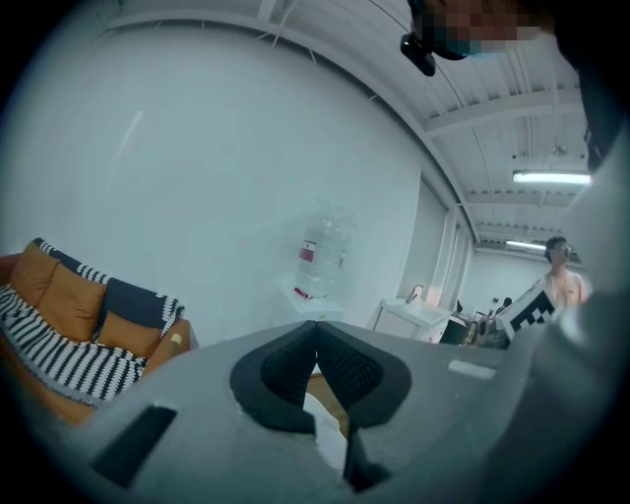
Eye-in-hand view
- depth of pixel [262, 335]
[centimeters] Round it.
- 9 centimeters.
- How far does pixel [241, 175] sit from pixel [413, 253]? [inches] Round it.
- 85 inches.
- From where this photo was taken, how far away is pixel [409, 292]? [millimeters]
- 1833 millimeters.
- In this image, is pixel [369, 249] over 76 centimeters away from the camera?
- Yes.
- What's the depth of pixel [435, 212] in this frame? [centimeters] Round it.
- 222 centimeters.
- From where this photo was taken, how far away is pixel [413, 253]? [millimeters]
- 1865 millimeters.
